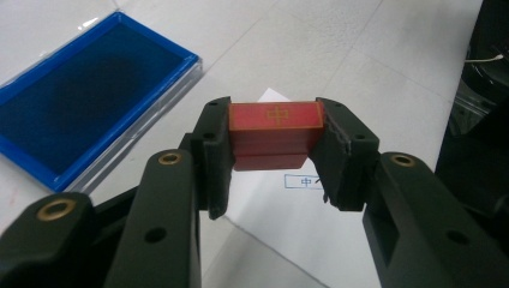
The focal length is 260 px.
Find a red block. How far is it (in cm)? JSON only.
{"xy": [276, 129], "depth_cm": 8.1}
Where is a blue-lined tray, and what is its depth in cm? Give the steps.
Position in the image: (73, 105)
Opposite edges: (18, 164), (153, 31)
Span in pixels = √((153 − 18)² + (164 − 31)²) = 190 px
Physical span ≈ 13.1 cm
Depth = focal length × physical span / span in pixels = 260 × 13.1 / 190 = 17.9 cm
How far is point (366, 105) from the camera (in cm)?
22.7
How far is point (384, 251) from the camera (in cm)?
7.2
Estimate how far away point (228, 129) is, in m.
0.09
